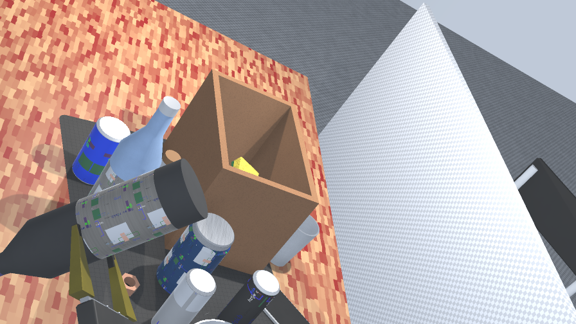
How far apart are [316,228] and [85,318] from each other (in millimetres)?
662

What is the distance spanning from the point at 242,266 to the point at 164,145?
0.329 m

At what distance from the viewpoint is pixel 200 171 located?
4.349 feet

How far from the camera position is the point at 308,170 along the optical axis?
1390 mm

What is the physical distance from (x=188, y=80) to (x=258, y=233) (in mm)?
605

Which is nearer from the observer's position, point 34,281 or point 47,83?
point 34,281

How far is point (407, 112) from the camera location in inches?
76.54

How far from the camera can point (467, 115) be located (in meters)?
1.700

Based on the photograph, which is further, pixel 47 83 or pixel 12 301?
pixel 47 83

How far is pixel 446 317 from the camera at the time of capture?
149.3cm

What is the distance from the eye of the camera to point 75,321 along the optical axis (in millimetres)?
1128

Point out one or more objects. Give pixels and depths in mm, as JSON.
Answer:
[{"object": "can", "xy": [251, 299], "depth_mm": 1225}, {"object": "jar", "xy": [196, 251], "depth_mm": 1211}]

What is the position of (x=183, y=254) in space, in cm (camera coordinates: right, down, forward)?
(-17.5, 15.5, 122.7)

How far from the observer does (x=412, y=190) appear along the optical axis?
5.837 feet

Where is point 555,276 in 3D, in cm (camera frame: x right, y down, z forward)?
(47.3, 20.2, 129.4)

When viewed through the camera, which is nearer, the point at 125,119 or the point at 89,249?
the point at 89,249

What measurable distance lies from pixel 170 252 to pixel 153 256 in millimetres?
74

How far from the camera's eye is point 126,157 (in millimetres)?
1167
